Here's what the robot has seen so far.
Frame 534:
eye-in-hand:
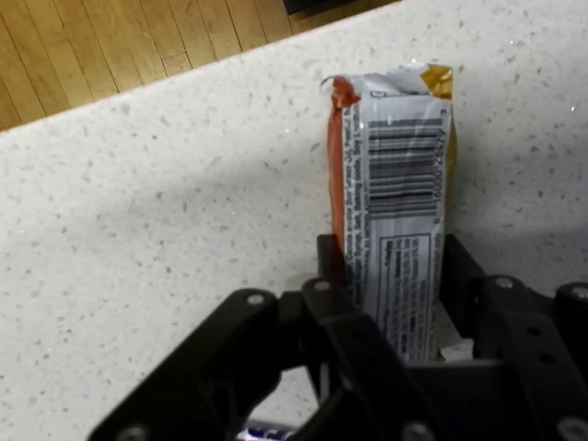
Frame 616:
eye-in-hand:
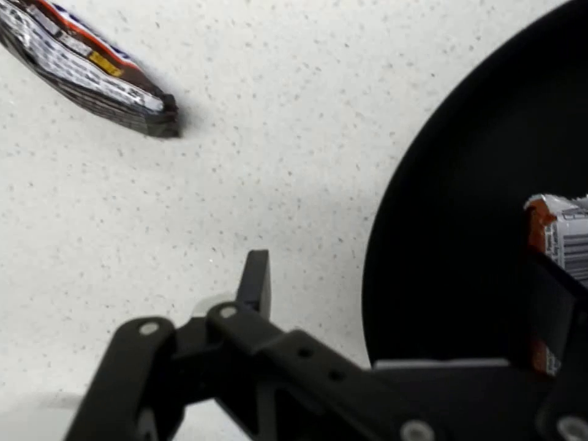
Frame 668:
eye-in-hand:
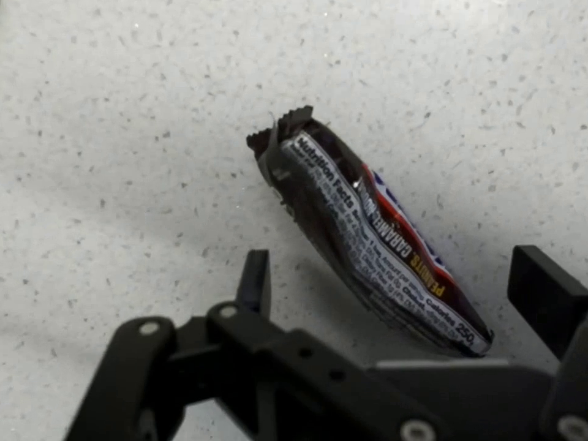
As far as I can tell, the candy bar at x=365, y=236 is 17 cm from the camera.
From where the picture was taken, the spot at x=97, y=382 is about 9 cm away.
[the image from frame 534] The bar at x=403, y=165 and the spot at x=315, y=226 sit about 5 cm from each other.
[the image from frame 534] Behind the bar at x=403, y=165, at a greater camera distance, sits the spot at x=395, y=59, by 2 cm.
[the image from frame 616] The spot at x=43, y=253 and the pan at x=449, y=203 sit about 26 cm from each other.
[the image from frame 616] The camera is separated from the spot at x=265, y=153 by 26 cm.
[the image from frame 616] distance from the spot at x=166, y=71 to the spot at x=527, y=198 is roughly 21 cm
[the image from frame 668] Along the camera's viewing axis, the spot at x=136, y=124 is 18 cm out.
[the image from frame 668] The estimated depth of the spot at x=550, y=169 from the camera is 18 cm.
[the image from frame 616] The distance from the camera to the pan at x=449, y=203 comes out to 24 cm.
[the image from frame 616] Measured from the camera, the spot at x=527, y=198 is 24 cm away.
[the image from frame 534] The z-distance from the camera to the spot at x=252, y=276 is 18 cm.
